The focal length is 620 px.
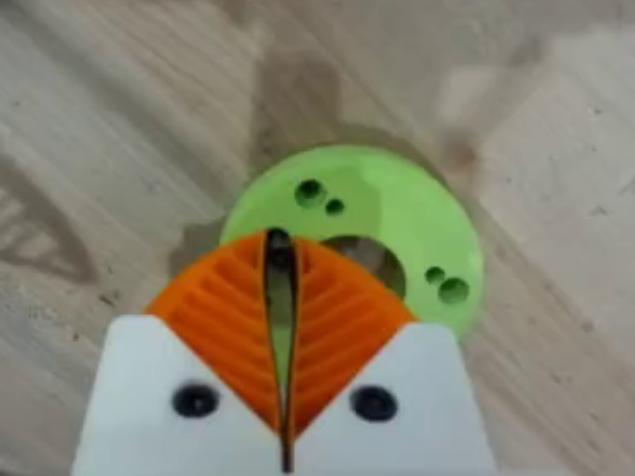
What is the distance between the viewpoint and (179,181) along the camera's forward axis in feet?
0.693

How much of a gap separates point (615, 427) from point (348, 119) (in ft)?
0.543

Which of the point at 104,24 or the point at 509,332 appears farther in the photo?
the point at 509,332

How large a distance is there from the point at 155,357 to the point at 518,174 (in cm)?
13.9

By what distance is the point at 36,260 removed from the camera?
8.60 inches

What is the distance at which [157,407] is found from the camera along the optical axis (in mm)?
131

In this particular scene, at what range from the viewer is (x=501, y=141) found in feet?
0.700

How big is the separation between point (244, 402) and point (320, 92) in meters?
0.109

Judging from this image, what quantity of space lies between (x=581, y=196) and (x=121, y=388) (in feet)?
0.546

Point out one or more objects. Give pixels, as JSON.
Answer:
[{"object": "screw", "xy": [278, 259]}]

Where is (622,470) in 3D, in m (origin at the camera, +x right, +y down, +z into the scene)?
(0.124, 0.095, 0.265)

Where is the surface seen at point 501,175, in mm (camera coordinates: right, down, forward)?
(62, -21, 218)

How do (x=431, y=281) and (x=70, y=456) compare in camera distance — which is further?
(x=70, y=456)

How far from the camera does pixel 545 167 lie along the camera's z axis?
0.218 m

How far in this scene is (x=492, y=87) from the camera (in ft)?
0.680

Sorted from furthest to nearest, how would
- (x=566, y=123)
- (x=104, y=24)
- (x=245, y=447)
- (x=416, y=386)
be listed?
(x=566, y=123)
(x=104, y=24)
(x=416, y=386)
(x=245, y=447)

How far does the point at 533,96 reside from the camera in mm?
209

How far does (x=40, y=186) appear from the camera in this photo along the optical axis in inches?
8.23
